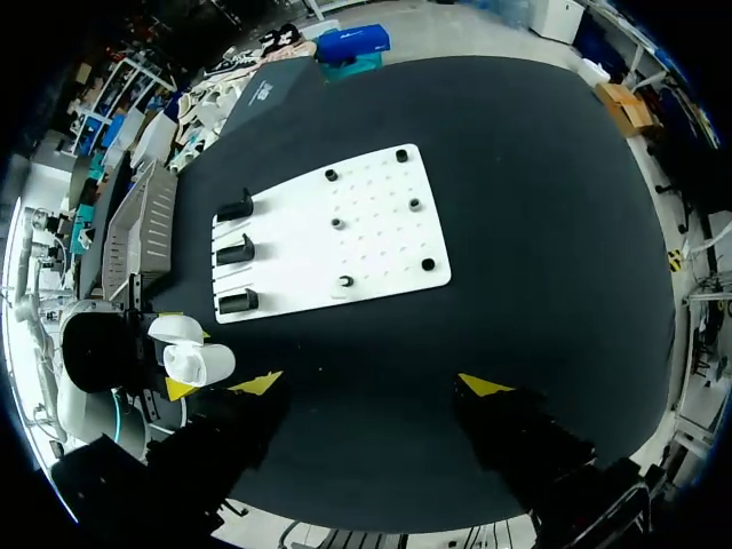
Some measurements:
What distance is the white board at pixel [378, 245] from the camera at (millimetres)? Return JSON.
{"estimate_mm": 235}
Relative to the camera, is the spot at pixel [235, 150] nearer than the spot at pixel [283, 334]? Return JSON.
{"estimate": false}
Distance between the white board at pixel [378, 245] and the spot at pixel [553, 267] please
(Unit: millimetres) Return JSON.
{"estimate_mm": 187}
